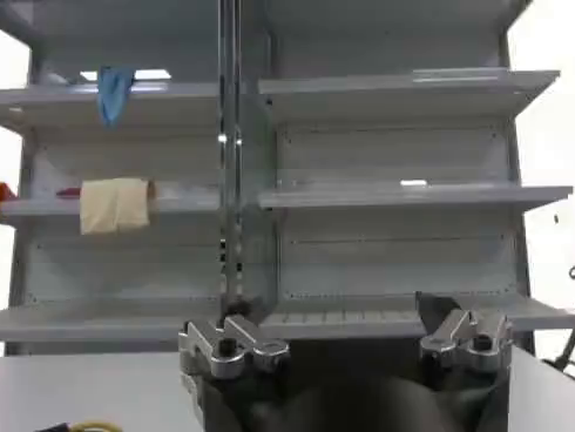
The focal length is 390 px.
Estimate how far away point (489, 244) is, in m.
1.45
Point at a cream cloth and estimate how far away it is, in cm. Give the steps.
Pixel: (113, 198)
Edge pixels: (80, 207), (147, 203)
Apparent size = sqrt((147 - 80)^2 + (207 - 203)^2) = 67 px
Actual size ≈ 19.2 cm
Distance from the camera = focal length * actual size / apparent size = 390 * 19.2 / 67 = 111.8 cm
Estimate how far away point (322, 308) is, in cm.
128.5
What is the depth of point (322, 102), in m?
1.24
